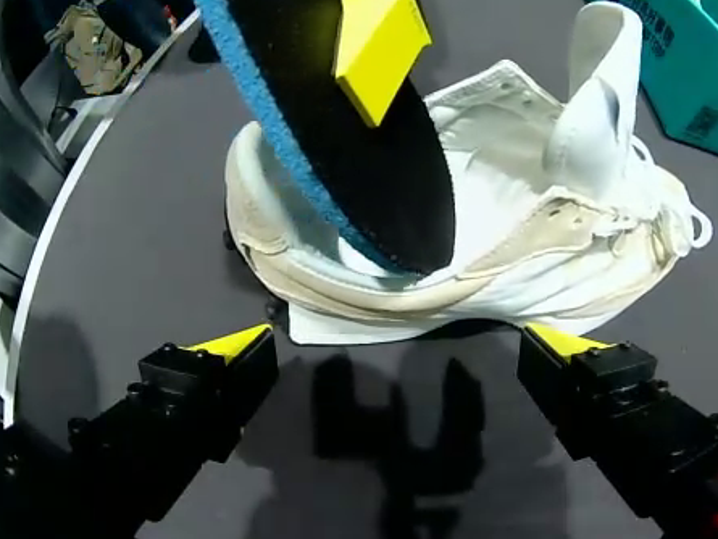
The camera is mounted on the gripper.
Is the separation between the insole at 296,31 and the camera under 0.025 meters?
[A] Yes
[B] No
B
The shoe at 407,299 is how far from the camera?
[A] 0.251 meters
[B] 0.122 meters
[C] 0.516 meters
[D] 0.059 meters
B
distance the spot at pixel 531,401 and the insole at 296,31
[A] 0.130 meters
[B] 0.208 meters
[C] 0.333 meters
B
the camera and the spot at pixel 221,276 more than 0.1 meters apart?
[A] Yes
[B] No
A
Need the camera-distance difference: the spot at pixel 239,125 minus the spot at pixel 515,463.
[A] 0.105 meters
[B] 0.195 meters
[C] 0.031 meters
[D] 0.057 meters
A
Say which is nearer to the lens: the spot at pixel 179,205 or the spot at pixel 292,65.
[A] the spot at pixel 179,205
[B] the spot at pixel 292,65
B
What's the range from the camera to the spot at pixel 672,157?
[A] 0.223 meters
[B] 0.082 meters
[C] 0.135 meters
A
